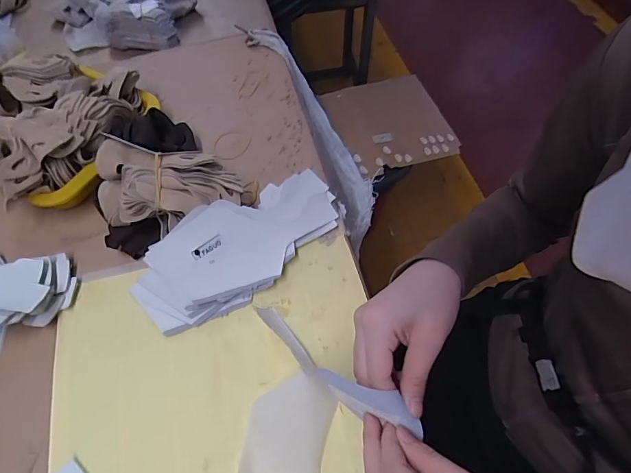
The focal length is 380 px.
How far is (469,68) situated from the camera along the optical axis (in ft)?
5.56

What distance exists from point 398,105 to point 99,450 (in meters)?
1.02

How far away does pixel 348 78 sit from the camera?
1.57m

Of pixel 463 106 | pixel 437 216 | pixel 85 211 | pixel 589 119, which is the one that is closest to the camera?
pixel 589 119

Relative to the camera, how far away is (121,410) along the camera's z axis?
35.3 centimetres

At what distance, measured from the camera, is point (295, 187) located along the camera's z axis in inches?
17.84

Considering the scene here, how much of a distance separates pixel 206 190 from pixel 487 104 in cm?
163.3

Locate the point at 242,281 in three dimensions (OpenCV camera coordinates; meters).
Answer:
(-0.075, 0.046, 0.396)

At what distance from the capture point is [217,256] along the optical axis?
1.301 feet

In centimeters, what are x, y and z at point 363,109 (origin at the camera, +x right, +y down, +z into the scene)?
(13.7, -36.2, 109.1)

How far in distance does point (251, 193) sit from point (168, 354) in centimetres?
20.2

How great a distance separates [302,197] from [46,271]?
28.2 cm

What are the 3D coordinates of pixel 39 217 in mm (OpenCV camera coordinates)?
(-324, -22, 451)

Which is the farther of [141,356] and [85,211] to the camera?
[85,211]

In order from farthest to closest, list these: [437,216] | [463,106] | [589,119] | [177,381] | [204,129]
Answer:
[463,106]
[437,216]
[204,129]
[177,381]
[589,119]

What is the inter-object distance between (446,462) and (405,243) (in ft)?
3.88

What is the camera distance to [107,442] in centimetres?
34.0

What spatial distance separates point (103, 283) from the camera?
416 millimetres

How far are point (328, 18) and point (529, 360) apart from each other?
51.41 inches

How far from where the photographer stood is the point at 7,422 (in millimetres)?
349

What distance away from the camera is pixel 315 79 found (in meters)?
1.53

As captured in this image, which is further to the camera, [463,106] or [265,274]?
[463,106]
